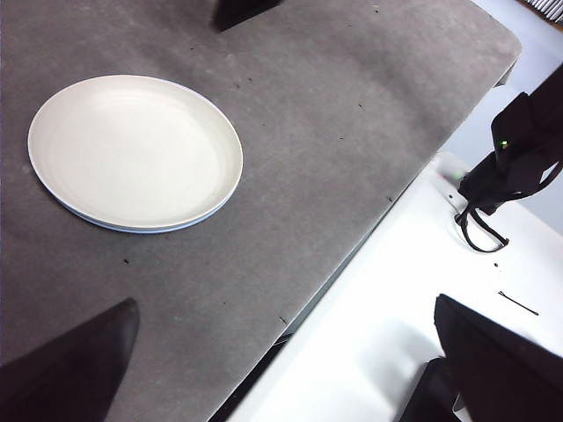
Which is farther away in this picture, the white plate at [132, 149] or the point at [309, 403]?
Answer: the white plate at [132, 149]
Which is farther away in this picture, the point at [276, 19] or the point at [405, 392]?
Answer: the point at [276, 19]
Which is farther away in this picture, the point at [140, 325] or the point at [260, 185]?
Answer: the point at [260, 185]
Quick one: depth of the point at [391, 242] (metres)?
Answer: 0.478 m
I'd like the distance from the camera to the point at [546, 317]. Answer in metres.
Answer: 0.489 m
